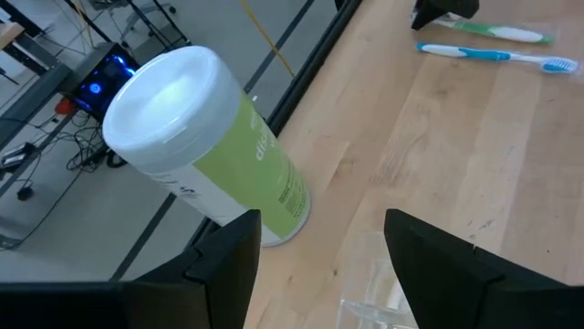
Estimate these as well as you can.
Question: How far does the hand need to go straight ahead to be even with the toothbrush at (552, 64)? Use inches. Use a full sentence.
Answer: Along the gripper's pointing direction, the toothbrush at (552, 64) lies ahead of the fingertips by 10.2in.

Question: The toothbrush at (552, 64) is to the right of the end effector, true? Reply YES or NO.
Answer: YES

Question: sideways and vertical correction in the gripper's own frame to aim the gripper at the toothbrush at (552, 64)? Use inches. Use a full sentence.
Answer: The alignment correction needed for the toothbrush at (552, 64) in the gripper's own frame is 11.2in to the right and 2.0in up.

